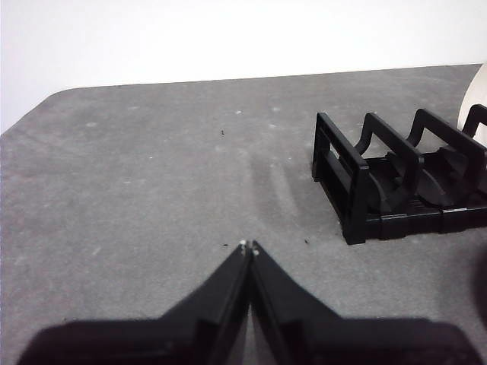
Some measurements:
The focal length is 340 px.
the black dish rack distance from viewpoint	294 millimetres
